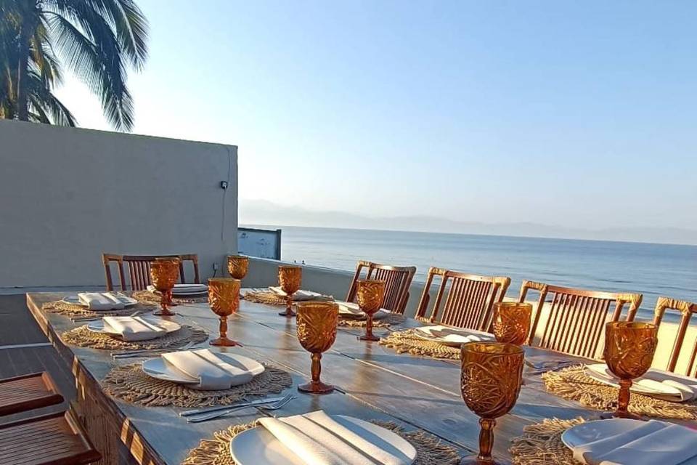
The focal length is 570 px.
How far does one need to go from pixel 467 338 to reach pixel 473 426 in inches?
26.9

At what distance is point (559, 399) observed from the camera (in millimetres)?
1199

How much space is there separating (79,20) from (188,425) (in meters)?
8.60

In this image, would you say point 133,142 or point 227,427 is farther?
point 133,142

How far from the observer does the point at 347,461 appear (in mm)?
760

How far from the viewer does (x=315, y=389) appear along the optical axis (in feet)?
3.85

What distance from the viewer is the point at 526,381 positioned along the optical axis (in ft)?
4.39

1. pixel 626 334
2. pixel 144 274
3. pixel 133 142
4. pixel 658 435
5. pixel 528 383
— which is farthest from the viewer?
pixel 133 142

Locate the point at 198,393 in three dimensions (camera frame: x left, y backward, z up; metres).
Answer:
(0.30, -1.13, -0.32)

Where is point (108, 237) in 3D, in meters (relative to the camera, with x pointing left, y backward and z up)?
(2.40, -5.65, -0.05)

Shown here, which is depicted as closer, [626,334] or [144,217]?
[626,334]

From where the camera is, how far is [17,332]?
4.50m

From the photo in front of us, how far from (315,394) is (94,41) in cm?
842

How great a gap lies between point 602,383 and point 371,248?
1455 inches

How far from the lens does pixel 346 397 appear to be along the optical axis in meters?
1.15

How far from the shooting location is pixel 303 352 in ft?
5.05

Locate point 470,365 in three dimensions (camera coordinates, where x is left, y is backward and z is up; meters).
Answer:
(-0.17, -0.80, -0.19)

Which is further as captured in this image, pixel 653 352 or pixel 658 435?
pixel 653 352

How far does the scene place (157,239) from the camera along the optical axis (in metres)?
5.98

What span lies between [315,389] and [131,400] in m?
0.36

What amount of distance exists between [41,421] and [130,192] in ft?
14.6

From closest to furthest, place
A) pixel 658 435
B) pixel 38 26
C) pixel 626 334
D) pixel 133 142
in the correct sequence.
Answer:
pixel 658 435 < pixel 626 334 < pixel 133 142 < pixel 38 26

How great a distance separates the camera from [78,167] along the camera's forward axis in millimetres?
5453
